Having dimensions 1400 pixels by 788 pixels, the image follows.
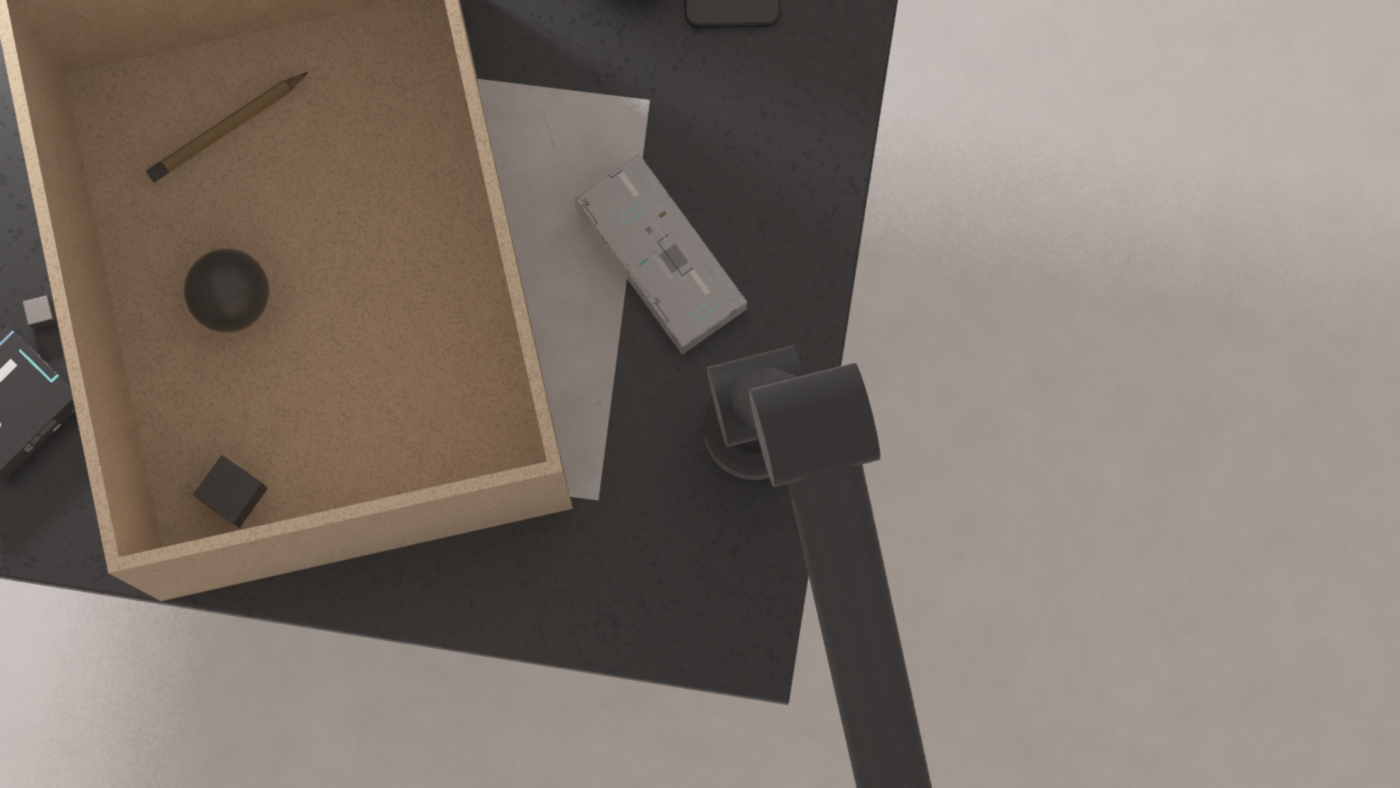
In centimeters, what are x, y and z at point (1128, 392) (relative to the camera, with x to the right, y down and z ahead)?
(41.0, -0.1, 314.5)

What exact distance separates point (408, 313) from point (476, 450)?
11.1 cm

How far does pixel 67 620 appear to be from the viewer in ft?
10.185

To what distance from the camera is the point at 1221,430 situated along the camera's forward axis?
10.302 feet

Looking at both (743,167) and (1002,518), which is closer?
(743,167)

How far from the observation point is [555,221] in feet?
7.808

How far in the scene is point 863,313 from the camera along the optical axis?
3.153m

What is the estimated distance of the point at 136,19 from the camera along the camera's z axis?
7.538ft

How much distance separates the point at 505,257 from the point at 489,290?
21.9 cm

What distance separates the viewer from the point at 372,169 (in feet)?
7.815

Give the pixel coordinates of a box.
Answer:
(660, 254)

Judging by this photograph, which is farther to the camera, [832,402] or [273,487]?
[273,487]

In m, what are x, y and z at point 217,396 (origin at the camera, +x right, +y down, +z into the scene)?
(-0.346, 0.002, 2.357)

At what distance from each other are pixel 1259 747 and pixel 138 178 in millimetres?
1275

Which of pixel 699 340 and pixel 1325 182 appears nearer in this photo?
pixel 699 340

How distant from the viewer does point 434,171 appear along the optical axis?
93.79 inches

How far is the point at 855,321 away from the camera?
315.2 centimetres

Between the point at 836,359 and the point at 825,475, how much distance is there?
593 mm
